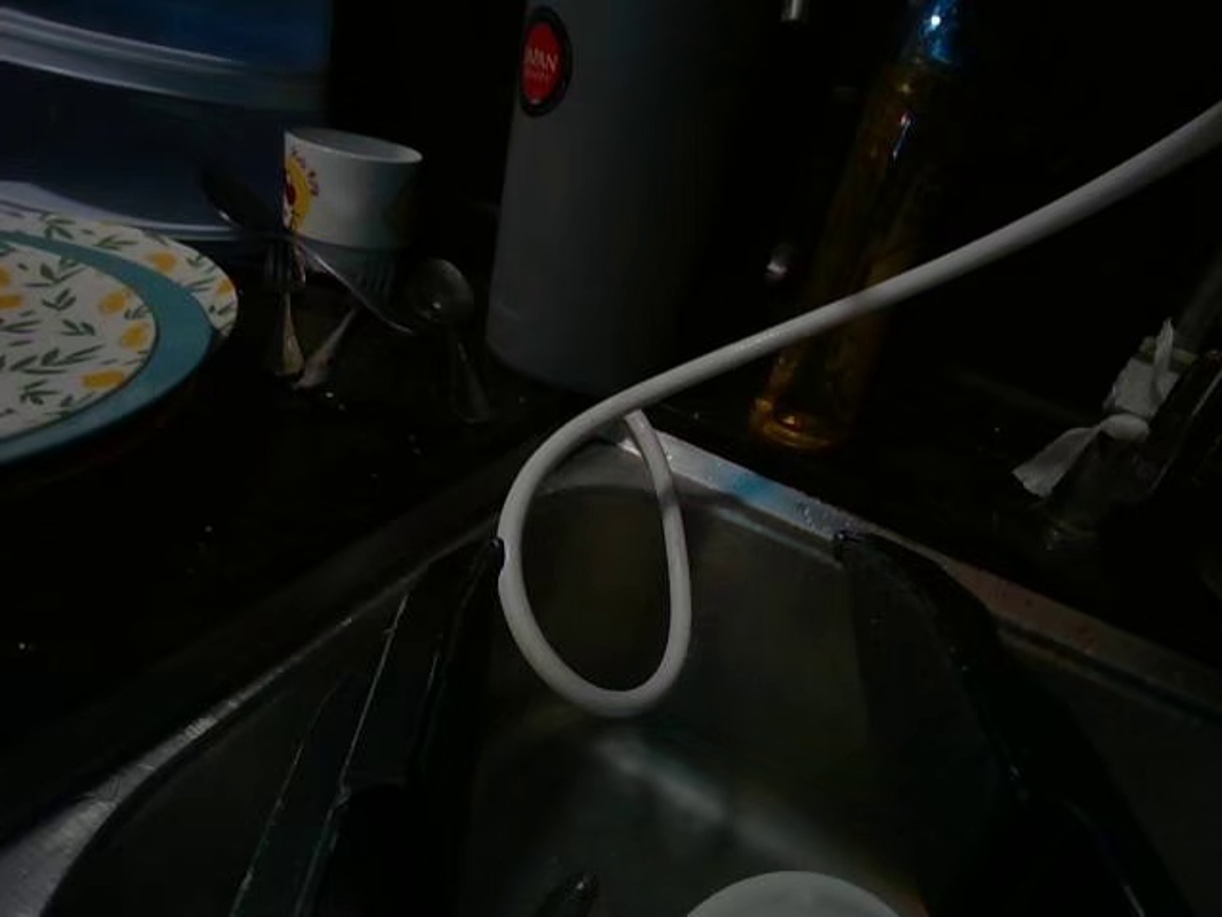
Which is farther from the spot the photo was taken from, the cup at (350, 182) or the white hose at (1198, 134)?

The cup

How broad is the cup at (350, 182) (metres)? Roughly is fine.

0.08 metres

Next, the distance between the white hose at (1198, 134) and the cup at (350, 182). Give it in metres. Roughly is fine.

0.41 metres

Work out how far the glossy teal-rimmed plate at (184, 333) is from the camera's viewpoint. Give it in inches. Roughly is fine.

11 inches

